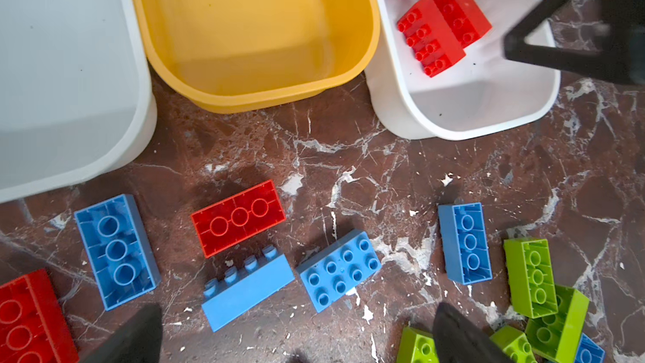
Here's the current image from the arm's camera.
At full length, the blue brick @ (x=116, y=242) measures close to 6.5 centimetres.
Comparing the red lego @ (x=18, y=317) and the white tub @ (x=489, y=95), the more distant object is the white tub.
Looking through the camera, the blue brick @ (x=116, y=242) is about 20.1 centimetres away.
